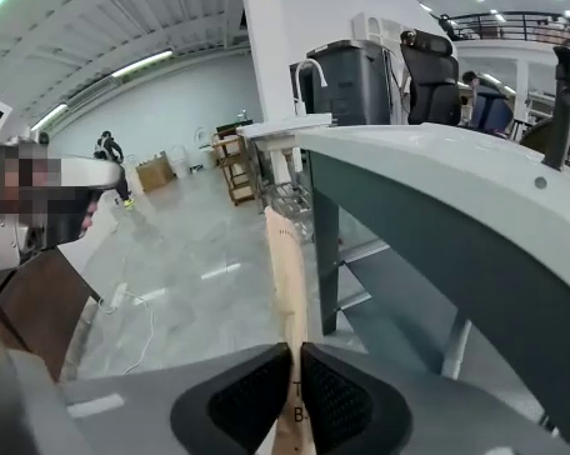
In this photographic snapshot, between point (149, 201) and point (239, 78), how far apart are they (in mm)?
3366

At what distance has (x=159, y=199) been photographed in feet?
10.415

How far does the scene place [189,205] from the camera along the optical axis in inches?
98.16

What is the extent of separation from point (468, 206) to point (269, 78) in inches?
68.12

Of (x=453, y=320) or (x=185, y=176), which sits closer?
(x=453, y=320)

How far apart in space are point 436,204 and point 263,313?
3.023 feet

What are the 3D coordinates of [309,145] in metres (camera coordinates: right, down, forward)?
(0.040, -0.142, 0.316)

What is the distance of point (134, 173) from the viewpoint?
12.323ft

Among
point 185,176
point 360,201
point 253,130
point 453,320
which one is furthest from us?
point 185,176

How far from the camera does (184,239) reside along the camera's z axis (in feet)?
5.578

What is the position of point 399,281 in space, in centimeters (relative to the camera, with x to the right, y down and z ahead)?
(29.9, 13.8, 42.8)

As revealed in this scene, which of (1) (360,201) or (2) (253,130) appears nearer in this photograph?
(1) (360,201)

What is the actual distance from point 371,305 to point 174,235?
1900 mm

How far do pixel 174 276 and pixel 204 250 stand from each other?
318mm

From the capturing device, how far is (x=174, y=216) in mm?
2253

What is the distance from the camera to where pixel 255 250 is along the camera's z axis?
1356mm

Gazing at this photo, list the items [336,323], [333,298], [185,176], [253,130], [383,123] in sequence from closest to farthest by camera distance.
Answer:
[333,298] → [336,323] → [253,130] → [383,123] → [185,176]

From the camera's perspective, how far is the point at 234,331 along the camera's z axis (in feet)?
2.679

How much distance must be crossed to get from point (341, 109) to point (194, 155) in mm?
4191

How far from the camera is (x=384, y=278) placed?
448 millimetres

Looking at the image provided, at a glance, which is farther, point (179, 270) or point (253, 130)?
point (179, 270)

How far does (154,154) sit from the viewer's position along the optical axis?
409.2 centimetres

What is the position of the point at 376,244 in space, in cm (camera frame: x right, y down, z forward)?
(28.6, 4.9, 54.5)
